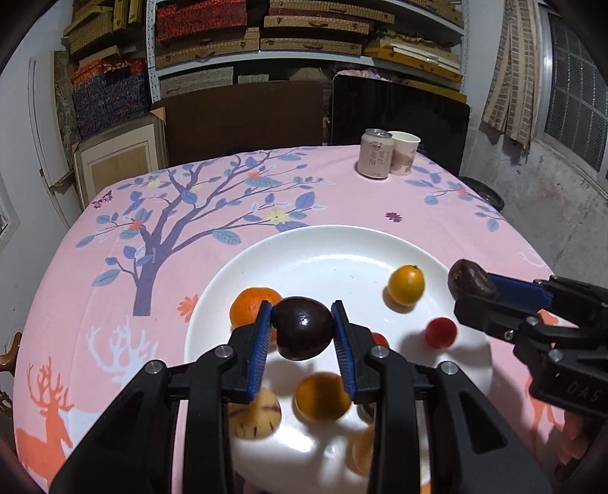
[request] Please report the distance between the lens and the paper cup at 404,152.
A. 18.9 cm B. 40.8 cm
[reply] B
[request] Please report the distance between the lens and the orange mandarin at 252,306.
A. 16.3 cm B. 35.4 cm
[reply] A
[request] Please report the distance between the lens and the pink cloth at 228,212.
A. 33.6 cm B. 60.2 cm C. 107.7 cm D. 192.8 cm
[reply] A
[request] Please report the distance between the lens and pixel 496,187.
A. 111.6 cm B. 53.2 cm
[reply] A
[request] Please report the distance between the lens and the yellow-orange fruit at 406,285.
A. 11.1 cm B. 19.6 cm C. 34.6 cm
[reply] B
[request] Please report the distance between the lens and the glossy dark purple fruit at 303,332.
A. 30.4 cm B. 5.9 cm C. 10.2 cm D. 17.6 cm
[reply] C
